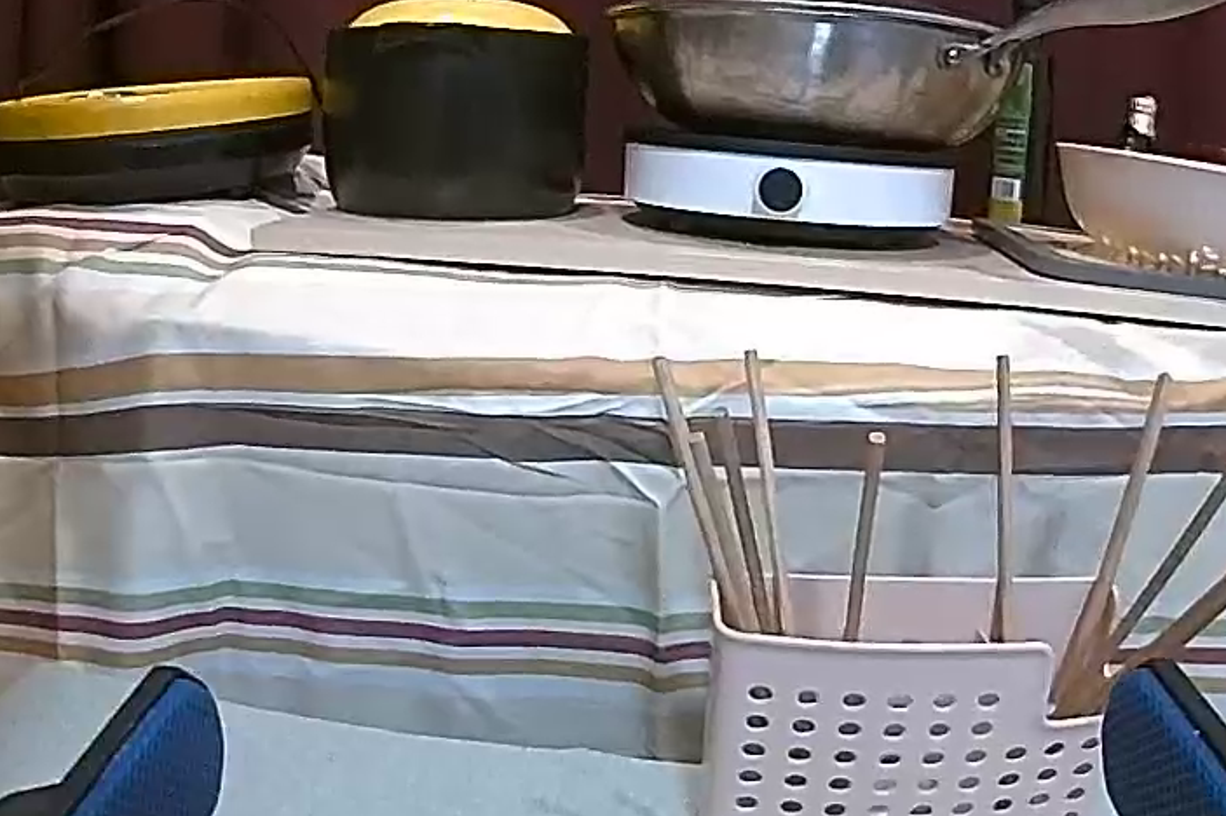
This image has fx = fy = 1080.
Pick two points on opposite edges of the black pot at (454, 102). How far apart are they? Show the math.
Physical size ≈ 20.5 cm
Edges: (323, 106), (585, 106)
Size in pixels = 585 − 323 = 262 px
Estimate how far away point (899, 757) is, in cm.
41.8
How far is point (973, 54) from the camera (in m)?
0.674
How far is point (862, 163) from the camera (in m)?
0.705
